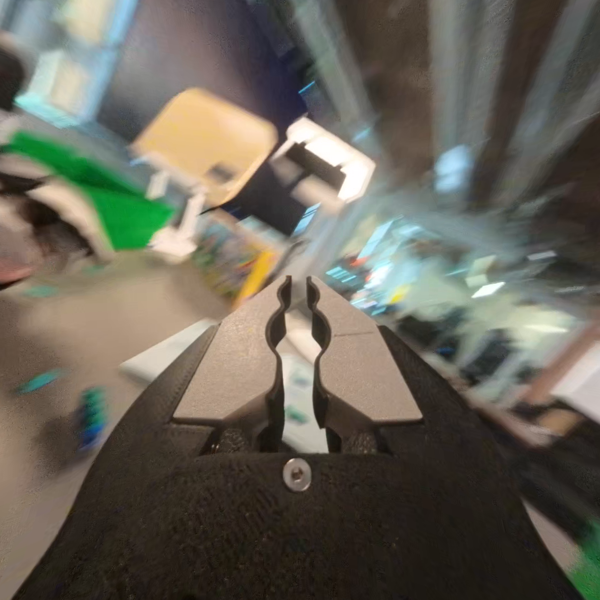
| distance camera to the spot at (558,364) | 3.744 metres |
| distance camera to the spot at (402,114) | 3.524 metres |
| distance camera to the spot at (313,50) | 2.697 metres |
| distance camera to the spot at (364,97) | 3.187 metres |
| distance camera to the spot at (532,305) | 4.770 metres |
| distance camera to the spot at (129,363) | 0.248 metres |
